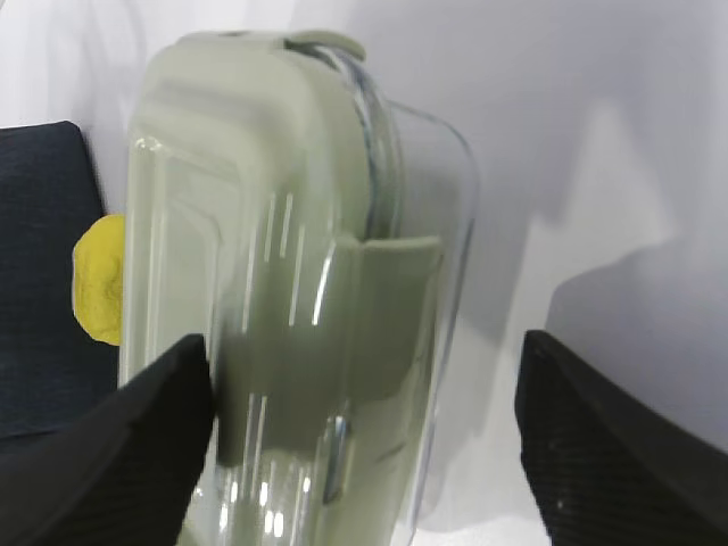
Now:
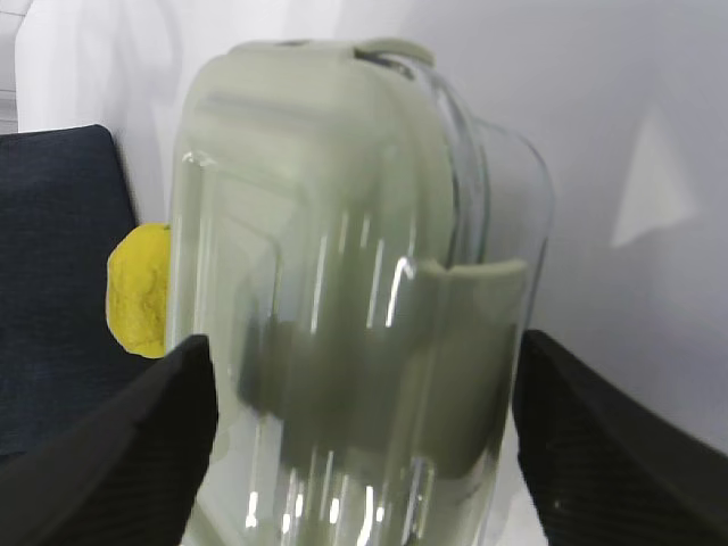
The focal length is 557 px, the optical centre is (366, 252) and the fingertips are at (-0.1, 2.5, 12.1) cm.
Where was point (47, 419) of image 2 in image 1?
[16, 407]
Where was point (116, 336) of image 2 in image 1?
[82, 324]
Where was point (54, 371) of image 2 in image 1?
[22, 360]
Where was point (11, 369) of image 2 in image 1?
out of view
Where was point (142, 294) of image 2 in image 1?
[106, 282]
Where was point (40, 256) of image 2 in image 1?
[8, 248]
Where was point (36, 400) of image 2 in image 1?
[6, 389]
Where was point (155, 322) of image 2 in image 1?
[119, 309]
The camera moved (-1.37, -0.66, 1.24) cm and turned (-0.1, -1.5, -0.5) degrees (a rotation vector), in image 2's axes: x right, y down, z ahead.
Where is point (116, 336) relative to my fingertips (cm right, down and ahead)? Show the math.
Same point in image 1: (82, 324)
Lens distortion: small
Corrected for the turn = (82, 324) rotated by (0.1, 1.5, 0.5) degrees = (100, 320)
Disparity in x = 100 - 116 = -16 px
Pixels from centre = 100 - 366 = -266 px
Depth = (focal length * move right - pixels from centre * move ahead) / disparity = (557 * (-1.37) - (-266) * 1.24) / (-16) = (-763.09 - (-329.84)) / (-16) = -433.25 / (-16) = 27.1 cm
Right of the camera = (x - centre x) * depth / focal length = (116 - 366) * 27.1 / 557 = -12.2 cm
Down from the camera = (y - centre y) * depth / focal length = (336 - 252) * 27.1 / 557 = 4.1 cm
From the fingertips = (right, down, depth) - fingertips = (-12.2, 4.1, 27.1) - (-0.1, 2.5, 12.1) = (-12.1, 1.6, 15.0) cm
Is that point where the fingertips would close? no
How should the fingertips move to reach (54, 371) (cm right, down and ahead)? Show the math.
Same point in image 1: (22, 360)
Lens distortion: small
Corrected for the turn = (22, 360) rotated by (0.1, 1.5, 0.5) degrees = (41, 354)
Disparity in y = 354 - 371 = -17 px
Pixels from centre = 354 - 252 = 102 px
Depth = (focal length * move down - pixels from centre * move ahead) / disparity = (557 * (-0.66) - 102 * 1.24) / (-17) = (-367.62 - 126.48) / (-17) = -494.1 / (-17) = 29.1 cm
Right of the camera = (x - centre x) * depth / focal length = (54 - 366) * 29.1 / 557 = -16.3 cm
Down from the camera = (y - centre y) * depth / focal length = (371 - 252) * 29.1 / 557 = 6.2 cm
From the fingertips = (right, down, depth) - fingertips = (-16.3, 6.2, 29.1) - (-0.1, 2.5, 12.1) = (-16.2, 3.7, 17.0) cm
Is that point where the fingertips would close? no
